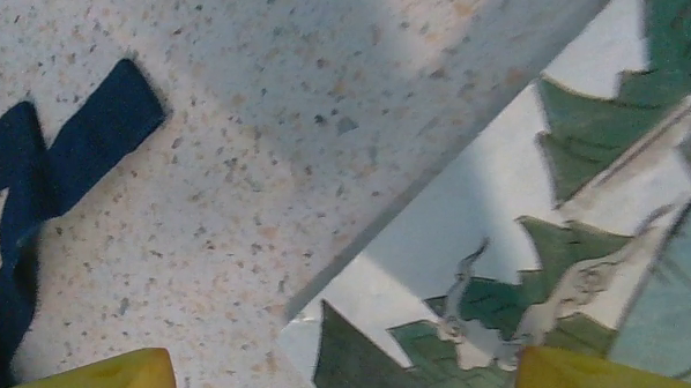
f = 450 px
**Question:** If this photo were flipped left to right, which half would the book @ column 510, row 268 appear in, left or right?
**Answer:** Left

**Question:** If a wipe transition reveals the image starting from the right edge, is the gripper revealed before or after the bag strap @ column 47, row 176?
**Answer:** Before

**Question:** If a flash went off at the camera, which object would its light reach first, the book @ column 510, row 268 or the bag strap @ column 47, row 176?
**Answer:** The book

**Question:** Tearing strips off a print of this image starting at its bottom, which of the bag strap @ column 47, row 176 or the book @ column 510, row 268 is torn away first?
**Answer:** The book

**Question:** Suppose the bag strap @ column 47, row 176 gets nudged to the right in the picture; would it end up more centred?
**Answer:** Yes

